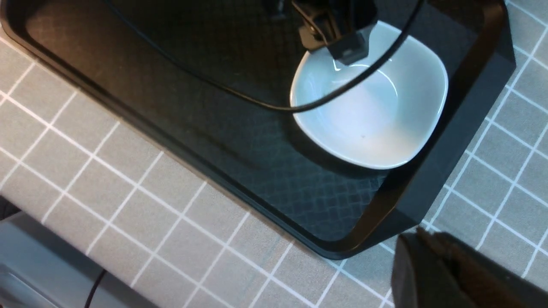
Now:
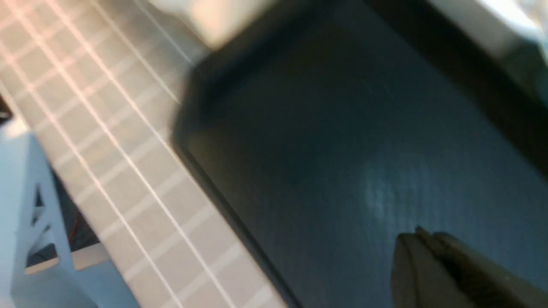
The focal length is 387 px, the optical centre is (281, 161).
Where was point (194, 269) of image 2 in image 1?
[65, 155]
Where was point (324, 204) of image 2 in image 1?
[182, 48]
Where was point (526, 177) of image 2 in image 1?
out of view
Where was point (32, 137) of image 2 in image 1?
out of view
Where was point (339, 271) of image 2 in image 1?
[217, 107]
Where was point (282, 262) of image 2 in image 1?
[158, 117]
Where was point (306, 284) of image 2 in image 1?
[189, 129]
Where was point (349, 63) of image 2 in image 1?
out of view
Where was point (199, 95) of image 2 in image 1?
out of view
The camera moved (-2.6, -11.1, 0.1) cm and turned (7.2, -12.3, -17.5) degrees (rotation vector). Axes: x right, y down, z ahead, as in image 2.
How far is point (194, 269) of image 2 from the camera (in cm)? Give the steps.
In image 1: (65, 155)
Lens distortion: small
Without the rotation = (65, 155) rotated by (-7.2, 12.3, 17.5) degrees = (167, 154)
Parallax in y = 154 - 269 = -115 px
Pixels from centre = 154 - 161 = -7 px
Depth = (focal length × move down - pixels from centre × move ahead) / parallax = (387 × (-11.1) - (-7) × 0.1) / (-115) = (-4295.7 - (-0.7)) / (-115) = -4295 / (-115) = 37.3 cm
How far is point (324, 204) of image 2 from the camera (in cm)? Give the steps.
In image 1: (182, 48)
Lens distortion: small
Without the rotation = (182, 48) rotated by (-7.2, 12.3, 17.5) degrees = (297, 90)
Parallax in y = 90 - 204 = -114 px
Pixels from centre = 90 - 161 = -71 px
Depth = (focal length × move down - pixels from centre × move ahead) / parallax = (387 × (-11.1) - (-71) × 0.1) / (-114) = (-4295.7 - (-7.1)) / (-114) = -4288.6 / (-114) = 37.6 cm
